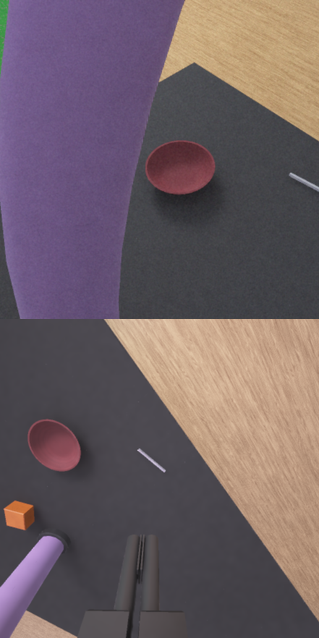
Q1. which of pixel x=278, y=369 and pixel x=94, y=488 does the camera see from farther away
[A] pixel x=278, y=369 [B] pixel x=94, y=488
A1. [A] pixel x=278, y=369

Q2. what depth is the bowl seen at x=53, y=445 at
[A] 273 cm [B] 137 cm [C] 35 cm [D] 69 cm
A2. [C] 35 cm

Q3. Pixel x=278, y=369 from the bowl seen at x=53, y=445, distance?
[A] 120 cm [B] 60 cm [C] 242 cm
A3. [A] 120 cm

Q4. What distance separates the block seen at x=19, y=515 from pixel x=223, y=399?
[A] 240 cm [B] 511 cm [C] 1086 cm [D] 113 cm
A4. [D] 113 cm

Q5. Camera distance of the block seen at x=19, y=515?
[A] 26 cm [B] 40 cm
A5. [B] 40 cm

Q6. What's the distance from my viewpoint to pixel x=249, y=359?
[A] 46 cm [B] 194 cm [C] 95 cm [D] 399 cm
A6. [C] 95 cm

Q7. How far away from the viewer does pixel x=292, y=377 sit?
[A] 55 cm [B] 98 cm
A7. [B] 98 cm

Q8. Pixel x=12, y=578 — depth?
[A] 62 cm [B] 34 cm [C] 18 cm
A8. [B] 34 cm

